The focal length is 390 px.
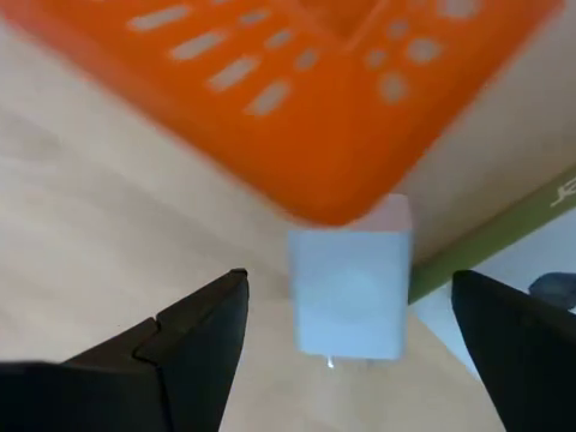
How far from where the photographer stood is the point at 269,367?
0.145 metres

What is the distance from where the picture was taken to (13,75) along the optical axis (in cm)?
10.6

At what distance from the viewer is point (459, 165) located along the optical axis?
97mm

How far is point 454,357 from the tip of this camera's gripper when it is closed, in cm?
5.1

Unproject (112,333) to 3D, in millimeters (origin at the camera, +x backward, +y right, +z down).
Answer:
(-150, -66, 44)

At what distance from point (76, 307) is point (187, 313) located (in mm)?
92

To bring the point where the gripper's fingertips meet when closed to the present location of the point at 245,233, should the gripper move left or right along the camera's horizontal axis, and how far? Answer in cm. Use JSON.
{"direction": "left", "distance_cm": 3.0}

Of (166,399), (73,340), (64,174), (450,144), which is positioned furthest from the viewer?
(73,340)

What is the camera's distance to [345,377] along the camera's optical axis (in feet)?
0.460

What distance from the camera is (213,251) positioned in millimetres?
123

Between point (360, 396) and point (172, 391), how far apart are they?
3.96 inches

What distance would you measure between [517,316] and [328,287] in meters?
0.049

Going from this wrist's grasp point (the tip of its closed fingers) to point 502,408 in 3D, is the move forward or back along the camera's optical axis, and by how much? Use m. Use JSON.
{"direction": "back", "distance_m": 0.027}

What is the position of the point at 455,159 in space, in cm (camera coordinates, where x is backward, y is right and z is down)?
(-9.6, 4.3, -1.5)

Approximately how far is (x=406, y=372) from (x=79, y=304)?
0.120 metres

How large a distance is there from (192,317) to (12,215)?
0.091 meters

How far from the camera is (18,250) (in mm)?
138

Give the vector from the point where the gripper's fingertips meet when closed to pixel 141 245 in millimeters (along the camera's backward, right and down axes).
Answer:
(-19, -64, -10)

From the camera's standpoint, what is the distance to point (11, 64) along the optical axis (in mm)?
105

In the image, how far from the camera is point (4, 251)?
13.9cm

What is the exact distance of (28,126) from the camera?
113 mm

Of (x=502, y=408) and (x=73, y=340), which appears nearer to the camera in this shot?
(x=502, y=408)

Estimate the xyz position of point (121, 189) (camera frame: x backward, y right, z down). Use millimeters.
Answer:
(-118, -49, -8)

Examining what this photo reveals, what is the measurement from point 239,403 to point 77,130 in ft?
0.386

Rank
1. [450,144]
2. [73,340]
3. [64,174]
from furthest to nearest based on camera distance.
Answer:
[73,340]
[64,174]
[450,144]

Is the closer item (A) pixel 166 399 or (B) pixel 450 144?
(A) pixel 166 399

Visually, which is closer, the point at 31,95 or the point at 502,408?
the point at 502,408
